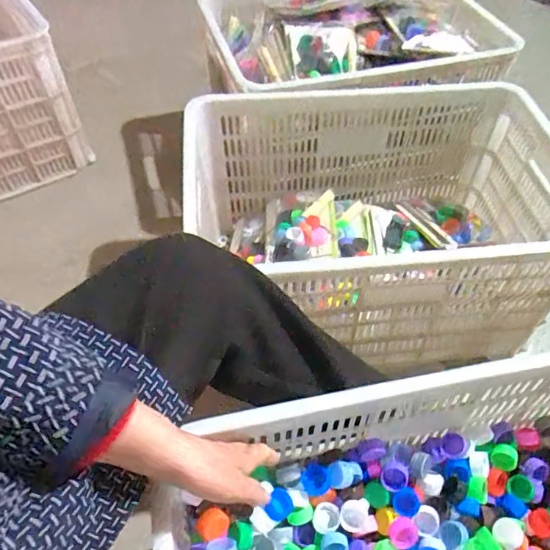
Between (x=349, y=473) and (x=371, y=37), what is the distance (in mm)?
859

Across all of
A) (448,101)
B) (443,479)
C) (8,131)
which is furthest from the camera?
(8,131)

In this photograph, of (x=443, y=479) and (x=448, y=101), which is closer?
(x=443, y=479)

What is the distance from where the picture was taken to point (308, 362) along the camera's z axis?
61.4cm

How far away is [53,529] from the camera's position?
337 mm

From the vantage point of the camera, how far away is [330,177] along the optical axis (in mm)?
1035

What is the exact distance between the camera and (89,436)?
341 mm

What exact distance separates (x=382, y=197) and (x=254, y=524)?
78.3 centimetres

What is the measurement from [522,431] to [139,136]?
1.113 meters

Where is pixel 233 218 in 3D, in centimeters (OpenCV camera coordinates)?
(-8.6, -12.0, 105.8)

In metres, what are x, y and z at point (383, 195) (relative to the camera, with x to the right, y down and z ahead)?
(0.247, -0.178, 1.097)

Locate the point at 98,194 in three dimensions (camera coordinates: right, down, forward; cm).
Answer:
(-42.2, -19.1, 120.6)

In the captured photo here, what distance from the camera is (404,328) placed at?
77.7 cm

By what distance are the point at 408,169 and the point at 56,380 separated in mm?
882

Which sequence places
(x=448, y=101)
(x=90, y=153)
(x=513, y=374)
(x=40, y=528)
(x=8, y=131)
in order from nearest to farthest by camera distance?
(x=40, y=528), (x=513, y=374), (x=448, y=101), (x=8, y=131), (x=90, y=153)

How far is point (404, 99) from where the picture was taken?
35.04 inches

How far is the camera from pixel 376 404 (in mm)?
500

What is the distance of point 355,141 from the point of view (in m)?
0.924

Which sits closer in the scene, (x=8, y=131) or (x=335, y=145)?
(x=335, y=145)

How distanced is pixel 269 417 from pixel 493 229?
0.626m

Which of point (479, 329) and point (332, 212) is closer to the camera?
point (479, 329)

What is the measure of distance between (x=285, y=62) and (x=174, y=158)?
41.6 centimetres

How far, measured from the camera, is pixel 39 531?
329 millimetres
